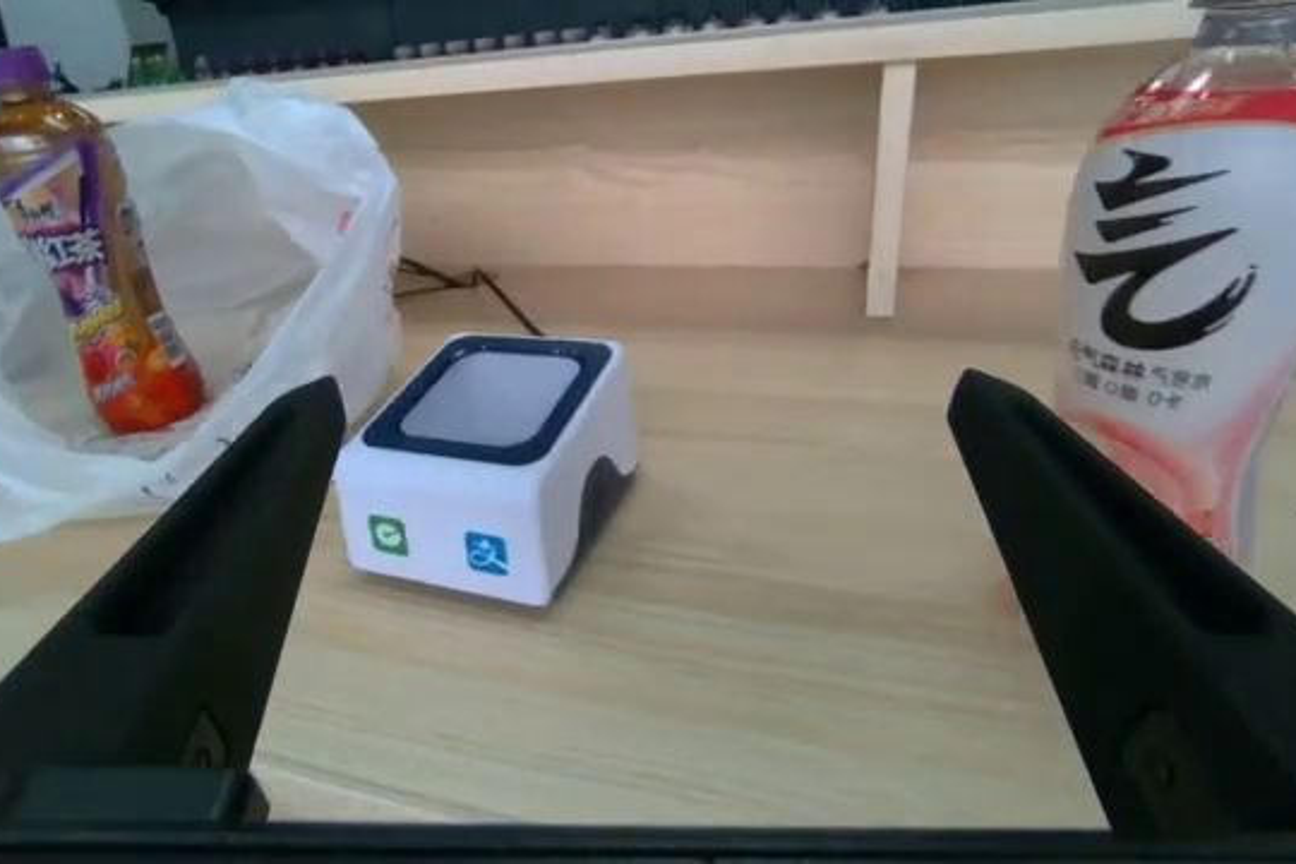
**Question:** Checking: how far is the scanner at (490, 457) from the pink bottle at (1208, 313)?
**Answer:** ~0.224 m

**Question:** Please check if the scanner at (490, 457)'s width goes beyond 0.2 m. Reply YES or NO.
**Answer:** NO

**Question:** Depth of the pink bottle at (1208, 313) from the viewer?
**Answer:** ~0.198 m

